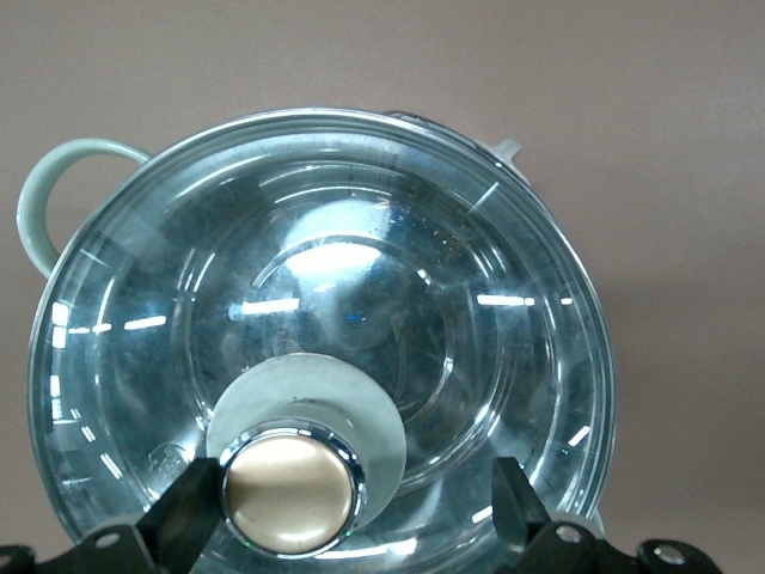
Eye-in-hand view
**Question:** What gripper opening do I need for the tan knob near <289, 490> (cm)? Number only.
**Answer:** 4

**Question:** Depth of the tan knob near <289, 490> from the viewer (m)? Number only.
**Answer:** 0.13

